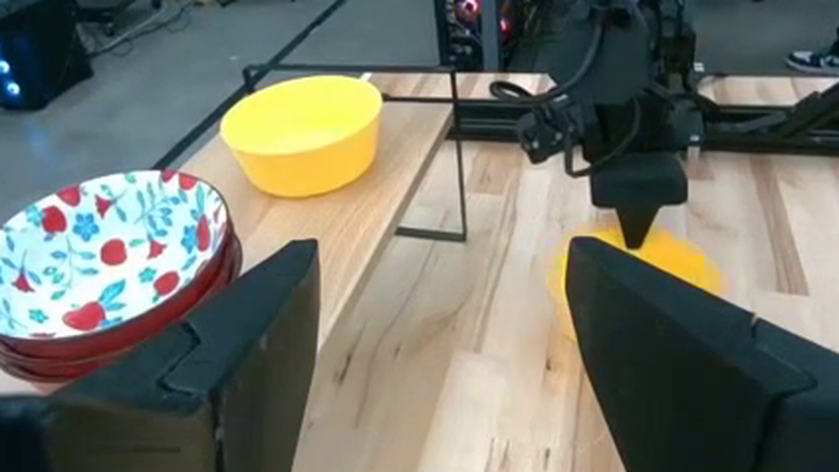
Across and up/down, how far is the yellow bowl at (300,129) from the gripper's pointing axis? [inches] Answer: Aligning the claw with the yellow bowl at (300,129) in the tool frame takes 3.1 inches to the left and 3.5 inches down.
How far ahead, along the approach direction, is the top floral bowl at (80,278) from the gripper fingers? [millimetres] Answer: 199 millimetres more.
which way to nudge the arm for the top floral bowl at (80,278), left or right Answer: Hmm, left.
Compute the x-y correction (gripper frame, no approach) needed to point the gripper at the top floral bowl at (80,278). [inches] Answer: Go 6.9 inches to the left and 4.7 inches down.
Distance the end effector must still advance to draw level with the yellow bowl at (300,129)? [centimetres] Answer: Something like 36.3 centimetres.
